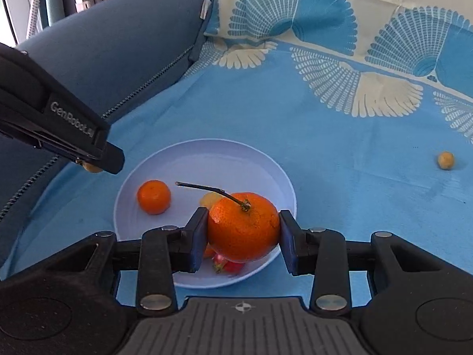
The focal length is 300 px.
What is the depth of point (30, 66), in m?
0.09
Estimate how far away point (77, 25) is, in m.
0.38
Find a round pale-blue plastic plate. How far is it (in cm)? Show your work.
Position in the image: (228, 165)
Edges: (117, 196), (284, 172)
Apparent span = sqrt((284 - 117)^2 + (196 - 172)^2) = 169 px
Real span: about 18.9 cm
Distance = focal length * real span / apparent span = 300 * 18.9 / 169 = 33.6 cm
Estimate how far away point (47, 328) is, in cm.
4.1
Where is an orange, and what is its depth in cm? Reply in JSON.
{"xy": [242, 236], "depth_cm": 11.8}
